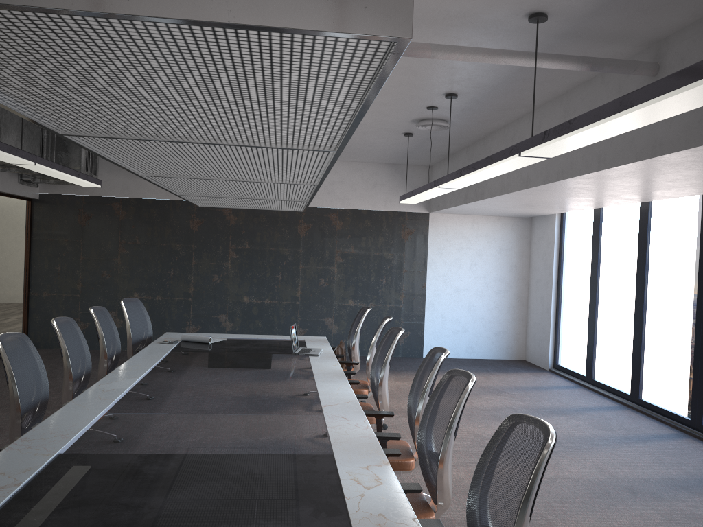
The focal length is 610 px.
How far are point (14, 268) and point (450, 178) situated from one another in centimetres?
729

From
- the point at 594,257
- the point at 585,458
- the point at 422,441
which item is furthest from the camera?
the point at 594,257

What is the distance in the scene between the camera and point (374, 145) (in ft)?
28.8

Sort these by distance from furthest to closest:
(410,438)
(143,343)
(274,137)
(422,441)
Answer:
(143,343) → (410,438) → (422,441) → (274,137)

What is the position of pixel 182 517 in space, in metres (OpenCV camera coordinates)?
(-0.65, 0.98, 2.35)

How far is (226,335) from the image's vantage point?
720 centimetres

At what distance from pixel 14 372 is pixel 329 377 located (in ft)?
7.59

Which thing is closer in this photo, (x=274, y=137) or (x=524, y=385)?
(x=274, y=137)

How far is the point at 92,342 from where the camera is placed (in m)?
10.1

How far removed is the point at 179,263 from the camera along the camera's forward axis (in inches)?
401

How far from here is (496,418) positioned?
6.81m

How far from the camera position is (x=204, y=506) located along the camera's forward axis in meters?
2.45

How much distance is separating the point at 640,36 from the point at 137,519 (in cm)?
419

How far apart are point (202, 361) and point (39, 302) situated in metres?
5.83

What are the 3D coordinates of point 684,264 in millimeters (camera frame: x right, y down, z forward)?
(3738, 12, 6829)

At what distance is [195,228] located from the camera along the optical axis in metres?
10.2

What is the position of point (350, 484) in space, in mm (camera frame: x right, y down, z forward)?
(-5, 994, 2733)

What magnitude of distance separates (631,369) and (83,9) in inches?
310

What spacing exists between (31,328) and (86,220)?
6.47 feet

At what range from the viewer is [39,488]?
255 cm

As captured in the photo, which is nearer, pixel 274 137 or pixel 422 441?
pixel 274 137

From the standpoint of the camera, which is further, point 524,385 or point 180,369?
point 524,385

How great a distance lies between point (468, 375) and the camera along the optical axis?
10.8 feet
